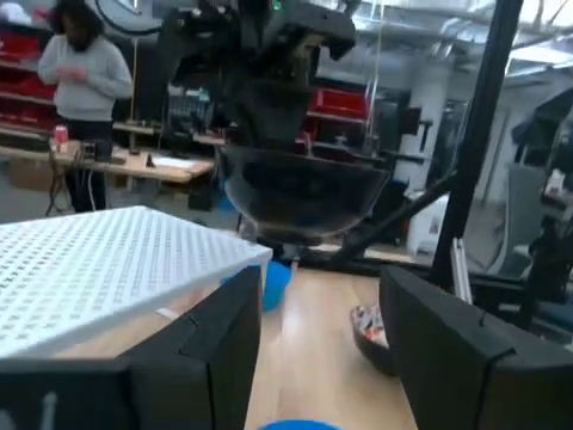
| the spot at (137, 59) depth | 3.34m |
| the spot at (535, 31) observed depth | 4.07m |
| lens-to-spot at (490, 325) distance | 0.07m |
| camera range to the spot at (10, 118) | 3.24m |
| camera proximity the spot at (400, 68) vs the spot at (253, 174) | the spot at (253, 174) |
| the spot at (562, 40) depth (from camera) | 4.12m |
